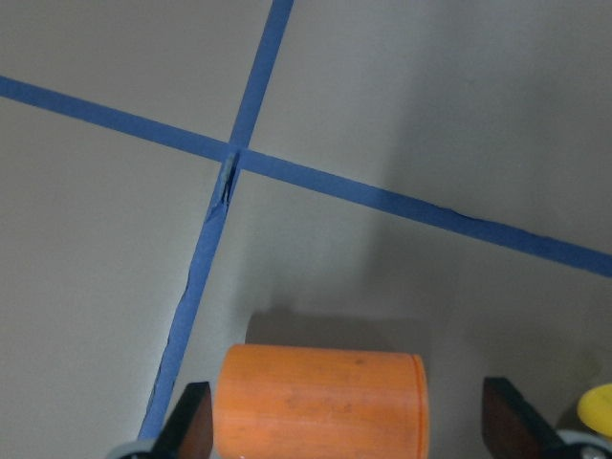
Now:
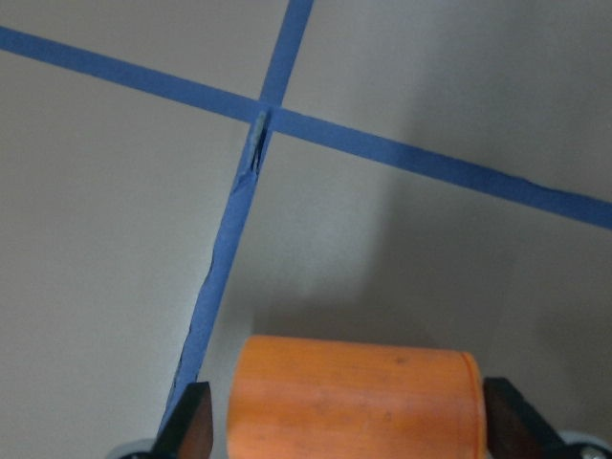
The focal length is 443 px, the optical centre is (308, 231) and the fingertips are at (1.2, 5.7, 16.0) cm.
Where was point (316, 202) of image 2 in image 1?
[278, 230]
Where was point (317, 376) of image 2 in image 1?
[289, 376]
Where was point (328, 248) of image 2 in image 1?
[288, 269]
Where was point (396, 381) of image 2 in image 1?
[355, 378]
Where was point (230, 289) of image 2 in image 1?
[204, 305]
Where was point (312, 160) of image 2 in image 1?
[274, 194]
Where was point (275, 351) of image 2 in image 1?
[254, 356]
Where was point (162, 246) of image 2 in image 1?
[143, 268]
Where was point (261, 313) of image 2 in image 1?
[231, 325]
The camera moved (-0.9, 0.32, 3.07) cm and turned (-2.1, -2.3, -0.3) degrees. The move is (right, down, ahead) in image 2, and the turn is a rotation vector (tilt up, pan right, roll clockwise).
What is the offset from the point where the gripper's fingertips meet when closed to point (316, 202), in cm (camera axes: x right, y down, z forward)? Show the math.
Match in image 1: (278, 230)
Lens distortion: small
Corrected for the turn = (278, 230) rotated by (2.1, 2.3, 0.3) degrees = (296, 214)
Disparity in x = 296 - 316 = -20 px
Pixels from centre = 296 - 308 = -12 px
Depth = (focal length * move right - pixels from centre * move ahead) / disparity = (443 * (-0.9) - (-12) * 3.07) / (-20) = (-398.7 - (-36.84)) / (-20) = -361.86 / (-20) = 18.1 cm
Right of the camera = (x - centre x) * depth / focal length = (316 - 308) * 18.1 / 443 = 0.3 cm
Down from the camera = (y - centre y) * depth / focal length = (202 - 231) * 18.1 / 443 = -1.2 cm
Offset = (right, down, depth) - fingertips = (0.3, -1.2, 18.1) - (1.2, 5.7, 16.0) = (-0.9, -6.9, 2.1) cm
Would the fingertips close on that exact spot? no
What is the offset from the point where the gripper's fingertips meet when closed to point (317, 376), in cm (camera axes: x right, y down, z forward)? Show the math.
Match in image 1: (289, 376)
Lens distortion: small
Corrected for the turn = (289, 376) rotated by (2.1, 2.3, 0.3) degrees = (306, 358)
Disparity in y = 358 - 376 = -18 px
Pixels from centre = 358 - 231 = 127 px
Depth = (focal length * move down - pixels from centre * move ahead) / disparity = (443 * 0.32 - 127 * 3.07) / (-18) = (141.76 - 389.89) / (-18) = -248.13 / (-18) = 13.8 cm
Right of the camera = (x - centre x) * depth / focal length = (317 - 308) * 13.8 / 443 = 0.3 cm
Down from the camera = (y - centre y) * depth / focal length = (376 - 231) * 13.8 / 443 = 4.5 cm
Offset = (right, down, depth) - fingertips = (0.3, 4.5, 13.8) - (1.2, 5.7, 16.0) = (-0.9, -1.2, -2.2) cm
Would the fingertips close on that exact spot? maybe
